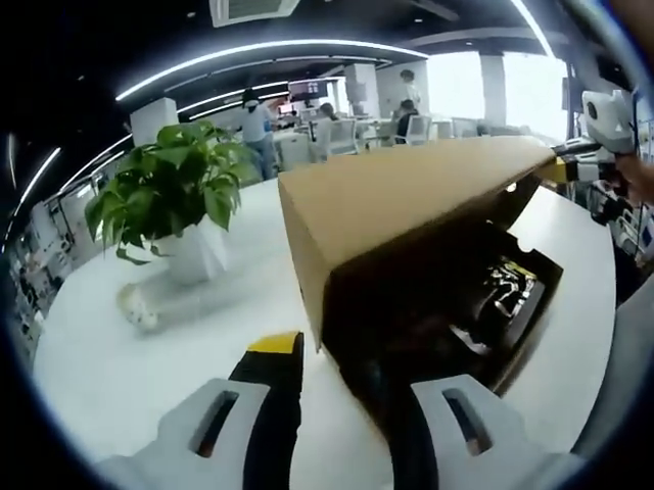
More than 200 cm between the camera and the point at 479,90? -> yep
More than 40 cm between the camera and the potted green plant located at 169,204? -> nope
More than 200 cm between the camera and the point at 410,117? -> yep
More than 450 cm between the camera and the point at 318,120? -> nope
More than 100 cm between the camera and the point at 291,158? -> yep
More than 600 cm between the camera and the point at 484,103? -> nope
